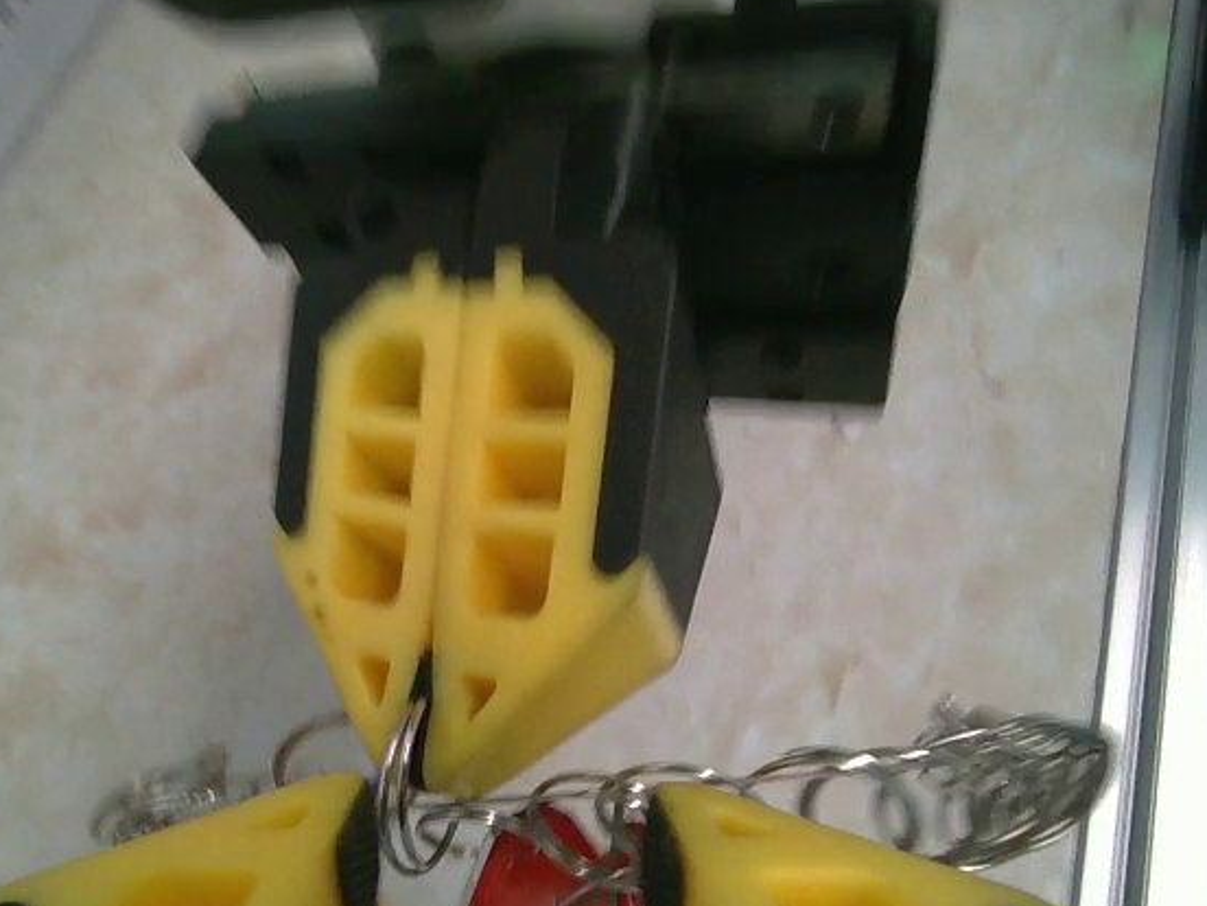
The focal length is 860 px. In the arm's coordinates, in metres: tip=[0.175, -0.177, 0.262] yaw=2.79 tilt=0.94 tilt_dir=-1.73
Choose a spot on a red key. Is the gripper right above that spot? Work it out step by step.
Red key: at (521, 904)
Going straight down, the gripper lands at: (555, 843)
Error right in the image ≈ -0.005 m
Error up in the image ≈ -0.008 m
Image right, in the arm's axes = (cos(yaw), sin(yaw)) = (cos(2.79), sin(2.79)) = (-0.939, 0.344)
Image up, in the arm's axes = (-sin(yaw), cos(yaw)) = (-0.344, -0.939)
Move = error right · image right + error up · image up = -0.005 · (-0.939, 0.344) + (-0.008) · (-0.344, -0.939) = (0.007, 0.006) m
New position = tip + move = (0.175, -0.177) + (0.007, 0.006) = (0.182, -0.171) m
Distance to move = √(0.007² + 0.006²) = 0.009 m
Lined up (within 0.02 m)? 0.009 < 0.02, so yes
